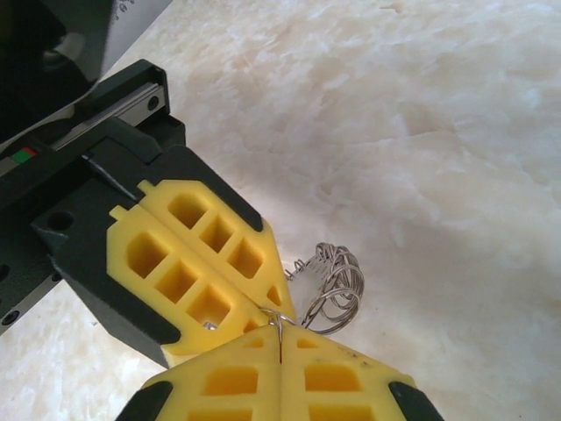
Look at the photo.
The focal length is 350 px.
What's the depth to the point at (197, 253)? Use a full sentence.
Along the camera's viewing axis, the point at (197, 253) is 10.1 cm out.
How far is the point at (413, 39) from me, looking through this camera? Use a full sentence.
From the viewpoint of this photo, the point at (413, 39) is 31.0 cm away.
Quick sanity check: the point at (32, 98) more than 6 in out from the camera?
no
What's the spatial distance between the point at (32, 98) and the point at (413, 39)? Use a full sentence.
Measured in 3D, the distance from the point at (32, 98) to the point at (413, 39) is 32.0 cm.
